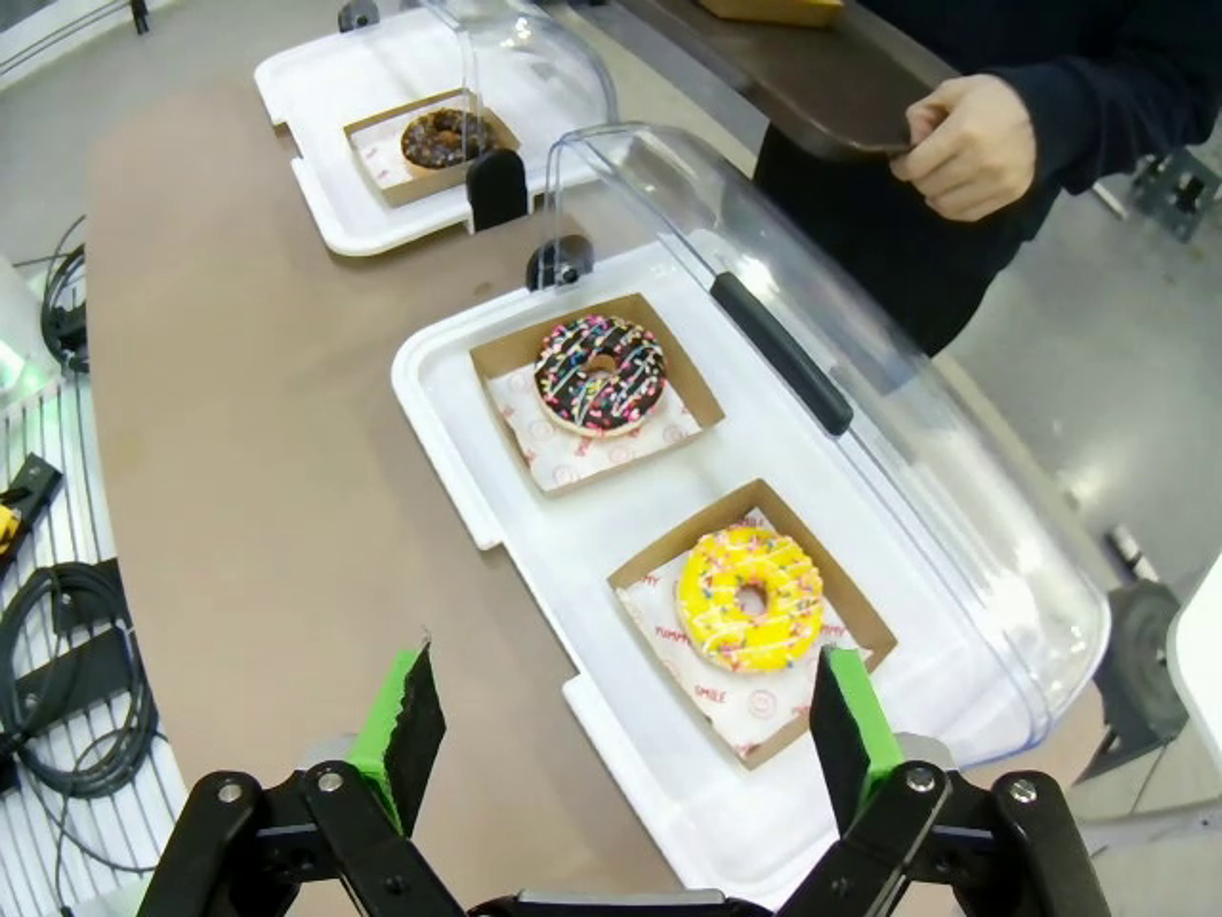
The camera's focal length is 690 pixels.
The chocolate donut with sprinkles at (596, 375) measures 9.0 centimeters across.
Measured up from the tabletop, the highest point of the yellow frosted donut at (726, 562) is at 4.1 centimeters.
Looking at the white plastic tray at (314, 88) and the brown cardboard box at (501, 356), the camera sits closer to the brown cardboard box.
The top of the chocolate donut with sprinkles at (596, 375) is 4.3 centimeters above the tabletop.
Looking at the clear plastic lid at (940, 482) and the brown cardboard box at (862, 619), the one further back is the brown cardboard box.
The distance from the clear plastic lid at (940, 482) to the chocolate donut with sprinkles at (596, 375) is 26.0 centimeters.
